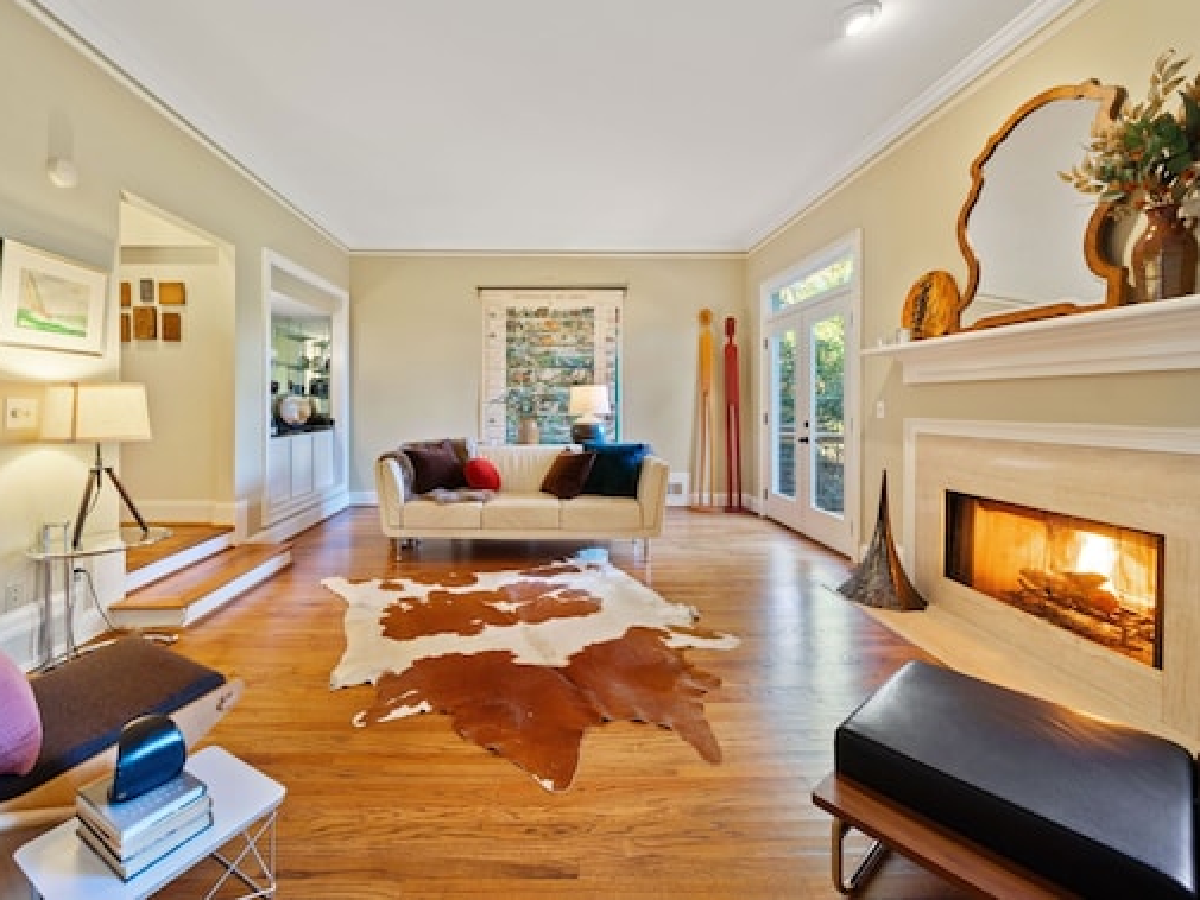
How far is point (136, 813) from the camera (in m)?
1.01
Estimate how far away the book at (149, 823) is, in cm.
100.2
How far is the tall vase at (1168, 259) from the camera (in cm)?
176.8
